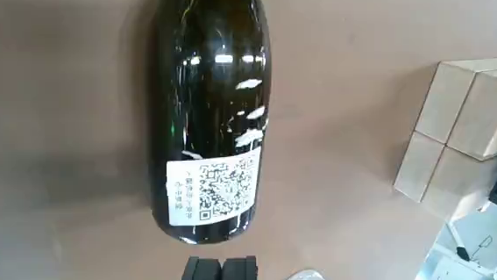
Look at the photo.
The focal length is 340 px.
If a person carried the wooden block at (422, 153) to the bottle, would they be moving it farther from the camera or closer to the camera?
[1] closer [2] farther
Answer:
[1] closer
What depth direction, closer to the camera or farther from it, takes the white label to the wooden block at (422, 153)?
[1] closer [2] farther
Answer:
[2] farther
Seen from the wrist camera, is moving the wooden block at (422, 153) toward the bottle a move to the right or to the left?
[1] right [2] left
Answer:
[2] left
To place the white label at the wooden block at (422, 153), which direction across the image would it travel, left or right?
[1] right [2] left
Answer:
[1] right
